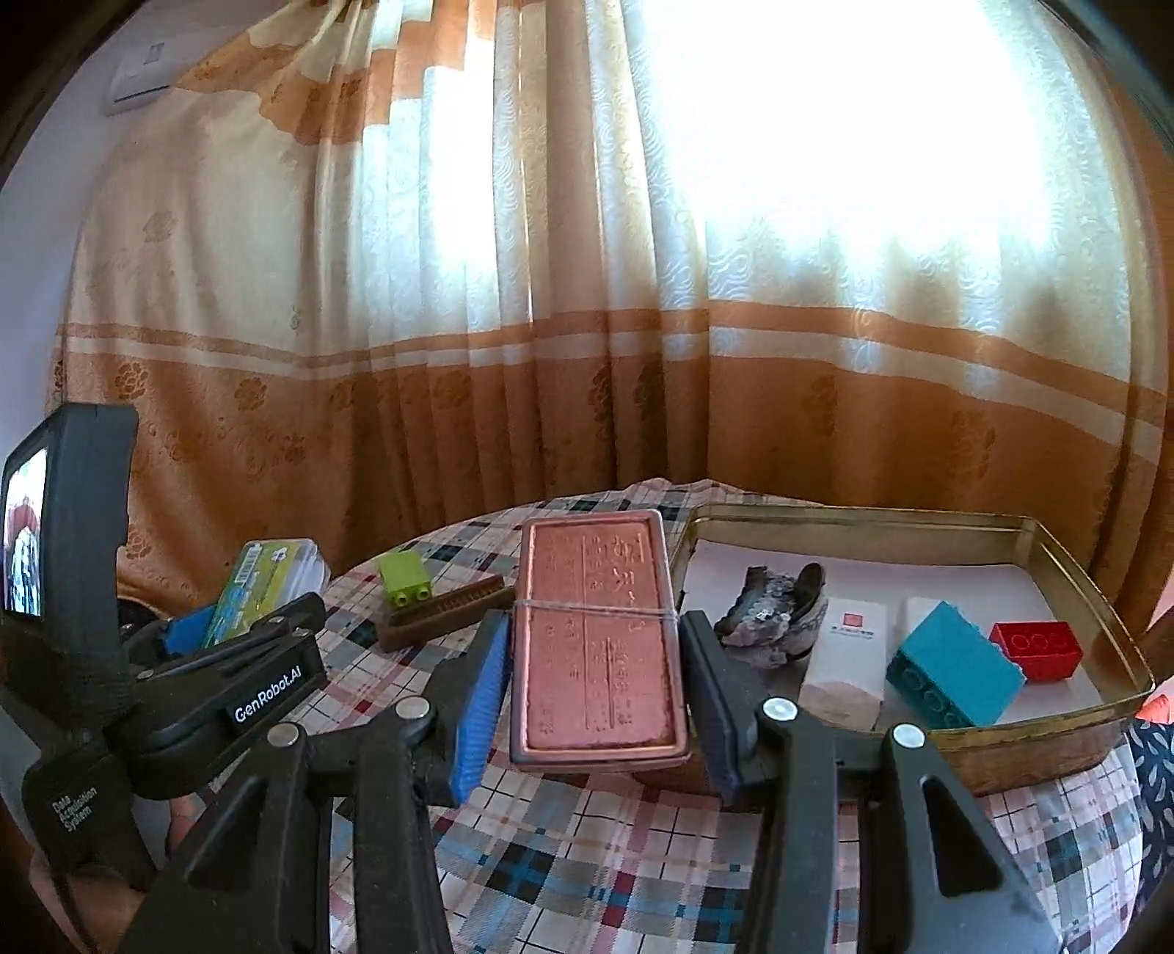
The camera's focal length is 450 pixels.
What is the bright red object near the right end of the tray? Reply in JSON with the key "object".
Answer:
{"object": "toy building brick"}
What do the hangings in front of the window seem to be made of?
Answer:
Fabric
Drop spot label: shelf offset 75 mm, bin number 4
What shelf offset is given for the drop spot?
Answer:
75 mm
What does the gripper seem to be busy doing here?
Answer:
Picking up or moving a small item
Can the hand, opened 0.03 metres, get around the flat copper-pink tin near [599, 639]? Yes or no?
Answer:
No.
